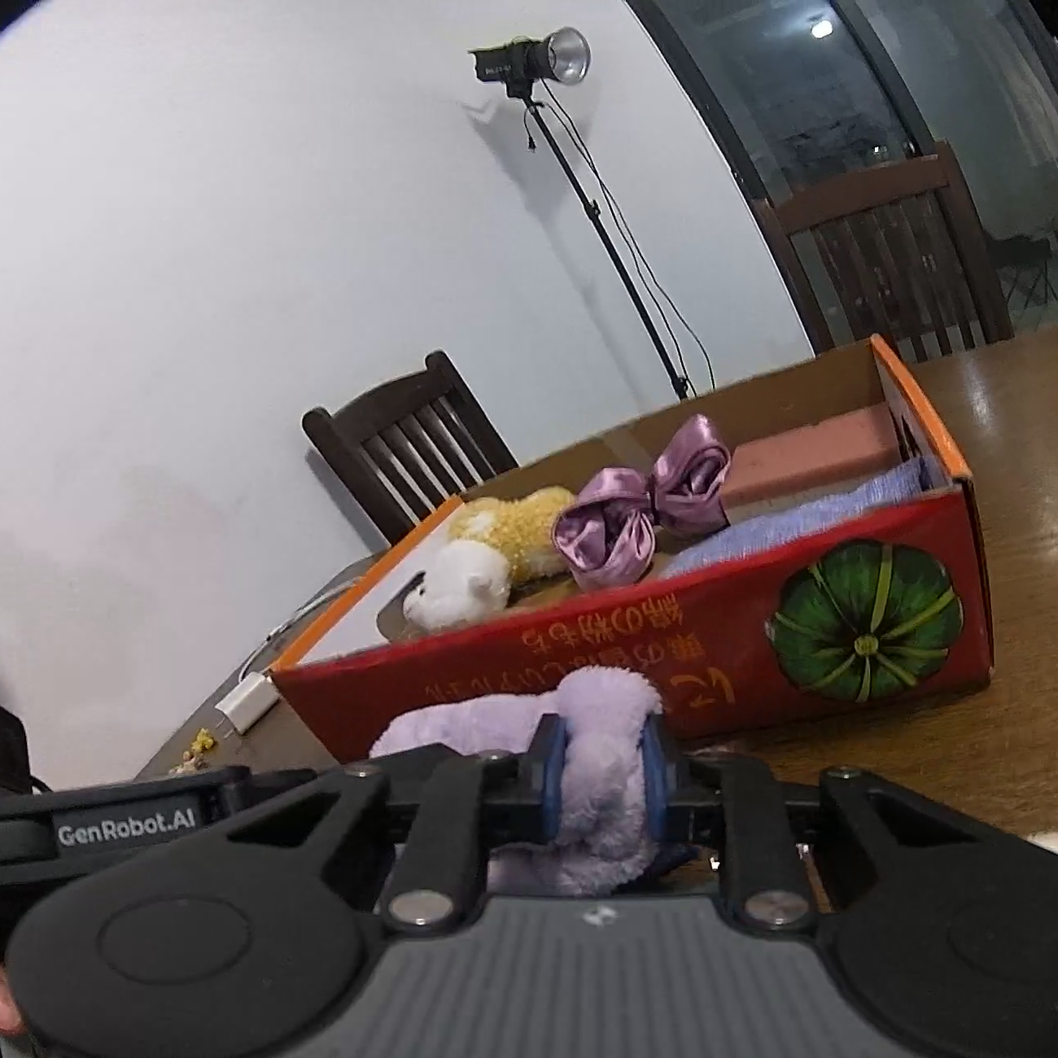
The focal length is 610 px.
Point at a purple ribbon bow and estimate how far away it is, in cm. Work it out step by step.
Position in the image: (602, 534)
Endpoints: (564, 558), (730, 459)
Apparent size = √((730 − 564)² + (558 − 459)²) = 193 px
Real size ≈ 10.7 cm
Depth = focal length × real size ÷ apparent size = 610 × 10.7 ÷ 193 = 33.8 cm
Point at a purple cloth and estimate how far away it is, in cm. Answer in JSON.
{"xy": [602, 846], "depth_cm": 12.2}
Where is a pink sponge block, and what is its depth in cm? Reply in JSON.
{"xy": [851, 446], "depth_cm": 28.6}
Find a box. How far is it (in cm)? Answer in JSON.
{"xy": [715, 637], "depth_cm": 18.1}
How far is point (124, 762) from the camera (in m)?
0.526
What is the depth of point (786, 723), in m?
0.198
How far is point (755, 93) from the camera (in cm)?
132.6
